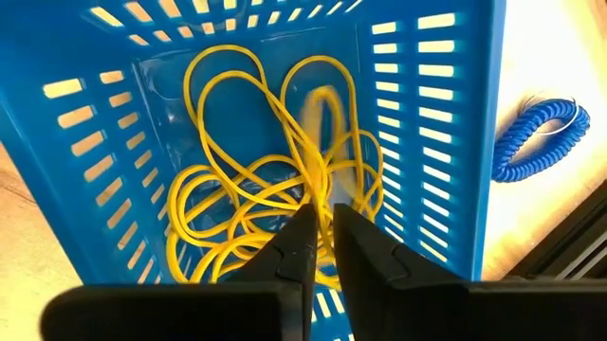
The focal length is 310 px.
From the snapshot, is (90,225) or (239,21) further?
(239,21)

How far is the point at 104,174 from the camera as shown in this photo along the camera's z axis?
0.278 ft

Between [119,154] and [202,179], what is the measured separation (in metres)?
0.034

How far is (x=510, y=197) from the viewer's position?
0.593 ft

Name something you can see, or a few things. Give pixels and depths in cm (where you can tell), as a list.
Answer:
- coiled blue ring (536, 137)
- small blue slotted basket (436, 123): 10.3 cm

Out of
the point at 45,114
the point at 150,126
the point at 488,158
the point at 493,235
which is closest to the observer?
the point at 45,114

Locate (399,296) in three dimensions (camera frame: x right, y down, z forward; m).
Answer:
(0.018, 0.024, 0.056)

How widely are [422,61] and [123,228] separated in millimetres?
106

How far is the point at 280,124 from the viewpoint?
13.1cm

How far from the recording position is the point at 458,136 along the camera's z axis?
0.096 meters

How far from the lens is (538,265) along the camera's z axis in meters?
0.196

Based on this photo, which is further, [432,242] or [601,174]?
[601,174]

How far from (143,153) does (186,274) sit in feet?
0.179

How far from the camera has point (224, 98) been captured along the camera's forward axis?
0.122 meters

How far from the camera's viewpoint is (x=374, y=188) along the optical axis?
0.144 metres

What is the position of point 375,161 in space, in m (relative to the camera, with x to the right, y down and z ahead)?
(0.034, -0.003, 0.142)

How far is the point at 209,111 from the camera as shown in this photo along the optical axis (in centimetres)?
12.2

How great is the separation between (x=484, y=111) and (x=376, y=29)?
0.053 metres
